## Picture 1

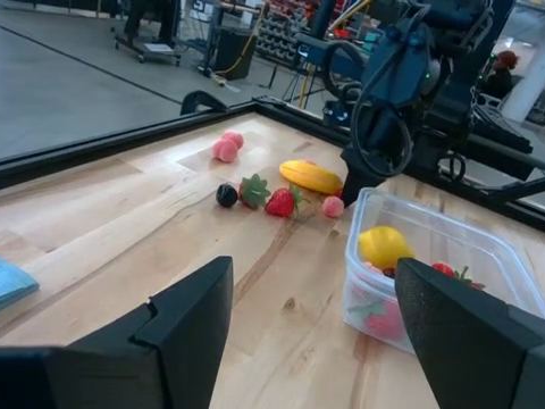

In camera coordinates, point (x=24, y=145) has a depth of 185.7 cm.
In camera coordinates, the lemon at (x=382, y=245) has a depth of 38.1 cm.
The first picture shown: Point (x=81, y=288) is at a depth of 28.3 cm.
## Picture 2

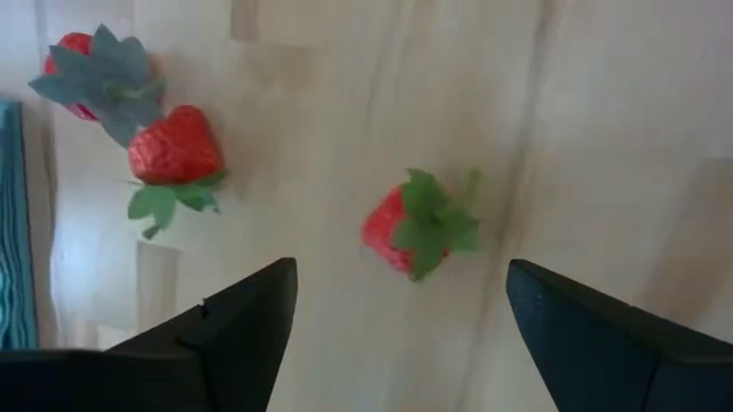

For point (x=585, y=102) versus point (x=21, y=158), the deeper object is point (x=21, y=158).
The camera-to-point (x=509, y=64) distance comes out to 15.0 cm.
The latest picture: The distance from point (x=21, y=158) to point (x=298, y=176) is 14.8 cm.
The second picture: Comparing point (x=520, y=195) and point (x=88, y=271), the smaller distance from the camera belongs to point (x=520, y=195).
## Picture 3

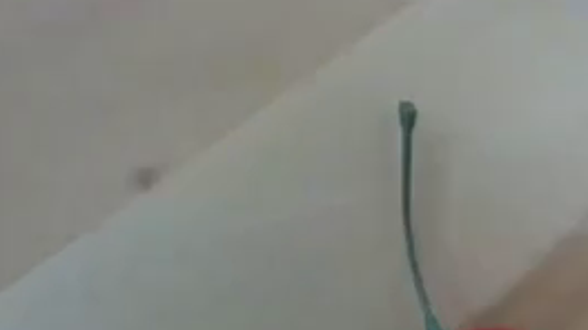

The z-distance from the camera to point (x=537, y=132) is 10.8 cm.
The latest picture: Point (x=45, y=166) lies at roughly 11.5 cm from the camera.
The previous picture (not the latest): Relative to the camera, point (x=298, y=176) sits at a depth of 17.9 cm.
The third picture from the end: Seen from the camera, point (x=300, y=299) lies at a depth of 33.7 cm.
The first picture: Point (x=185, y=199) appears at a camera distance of 43.6 cm.
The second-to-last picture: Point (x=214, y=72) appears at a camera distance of 17.5 cm.
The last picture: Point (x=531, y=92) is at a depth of 10.8 cm.
